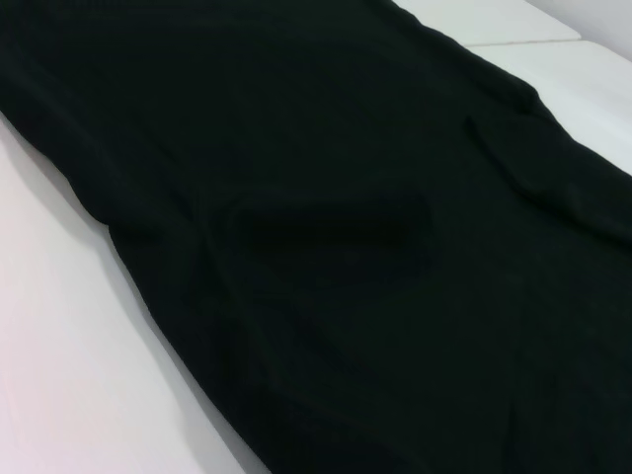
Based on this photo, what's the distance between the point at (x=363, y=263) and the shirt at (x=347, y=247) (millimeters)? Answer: 13 mm
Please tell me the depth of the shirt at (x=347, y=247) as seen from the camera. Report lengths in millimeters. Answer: 323 mm
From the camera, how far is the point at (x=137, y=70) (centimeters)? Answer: 39.7 cm
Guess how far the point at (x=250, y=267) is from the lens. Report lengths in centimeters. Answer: 28.8 cm
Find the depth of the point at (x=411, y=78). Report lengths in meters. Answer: 0.530 m
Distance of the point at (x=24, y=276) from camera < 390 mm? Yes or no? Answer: Yes
